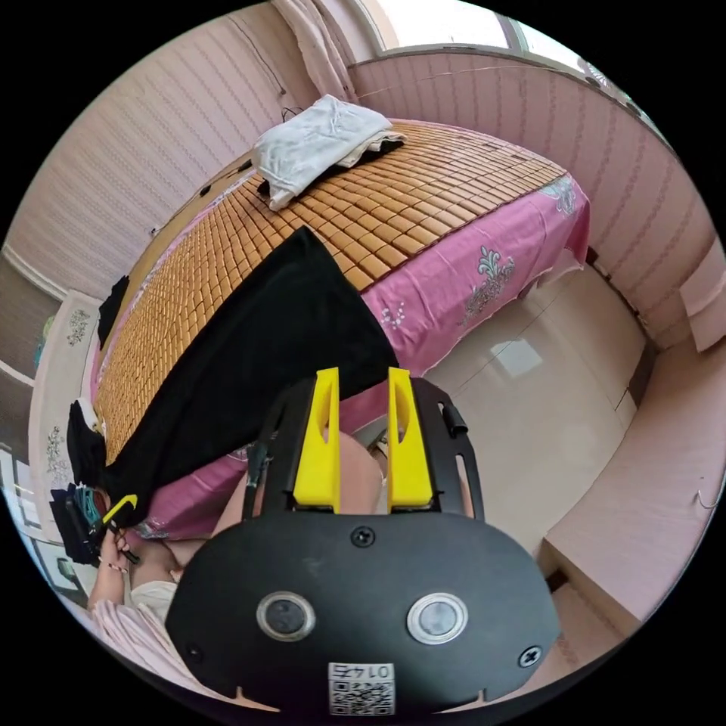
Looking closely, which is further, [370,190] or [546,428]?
[546,428]

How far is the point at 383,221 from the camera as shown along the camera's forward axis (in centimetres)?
25.9

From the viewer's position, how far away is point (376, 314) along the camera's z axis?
23.1 cm

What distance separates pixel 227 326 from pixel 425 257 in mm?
288

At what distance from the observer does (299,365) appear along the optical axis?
9.54 inches

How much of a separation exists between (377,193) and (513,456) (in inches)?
31.01

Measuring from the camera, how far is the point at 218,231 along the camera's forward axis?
1.456 ft

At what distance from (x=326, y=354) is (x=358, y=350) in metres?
0.037

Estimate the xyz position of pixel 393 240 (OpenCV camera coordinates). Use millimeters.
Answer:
(39, -167, 242)

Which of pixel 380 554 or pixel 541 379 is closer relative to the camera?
pixel 380 554

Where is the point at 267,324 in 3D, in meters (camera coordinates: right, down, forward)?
(-0.126, -0.060, 0.257)

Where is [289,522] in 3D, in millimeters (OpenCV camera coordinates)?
(-20, 40, 46)

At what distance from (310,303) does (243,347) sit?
10.9 cm

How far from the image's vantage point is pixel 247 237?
1.176 feet

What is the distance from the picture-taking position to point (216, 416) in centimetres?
25.3

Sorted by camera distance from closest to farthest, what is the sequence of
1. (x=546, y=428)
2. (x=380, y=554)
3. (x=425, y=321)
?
1. (x=380, y=554)
2. (x=425, y=321)
3. (x=546, y=428)

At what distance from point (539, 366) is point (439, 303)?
659mm

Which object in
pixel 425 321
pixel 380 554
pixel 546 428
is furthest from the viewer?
pixel 546 428

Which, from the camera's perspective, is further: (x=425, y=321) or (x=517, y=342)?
(x=517, y=342)

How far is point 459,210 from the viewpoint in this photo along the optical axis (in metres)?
0.228

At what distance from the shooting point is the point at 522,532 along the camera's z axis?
1.514 feet

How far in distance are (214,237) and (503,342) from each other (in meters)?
0.995

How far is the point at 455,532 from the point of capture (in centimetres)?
4.2
